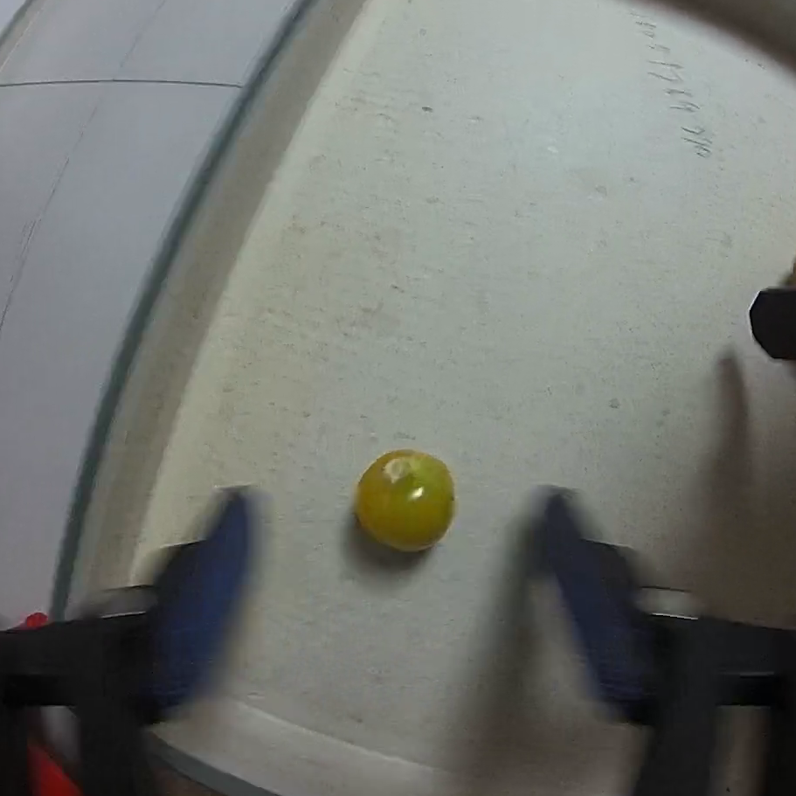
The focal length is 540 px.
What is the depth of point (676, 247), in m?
0.14
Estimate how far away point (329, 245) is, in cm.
14.3
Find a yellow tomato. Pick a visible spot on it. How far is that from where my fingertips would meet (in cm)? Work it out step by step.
Where the fingertips would meet: at (394, 497), depth: about 13.1 cm
Yellow tomato: at (404, 501), depth: about 11.0 cm
Ahead = object depth - fingertip depth = 11.0 - 13.1 = -2.1 cm
Right of the fingertips: about 0.2 cm
Down from the fingertips: about -0.5 cm
Straight-line distance = sqrt(ahead^2 + right^2 + down^2) = sqrt((-2.1)^2 + 0.2^2 + (-0.5)^2) = 2.2 cm
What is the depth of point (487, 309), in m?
0.14
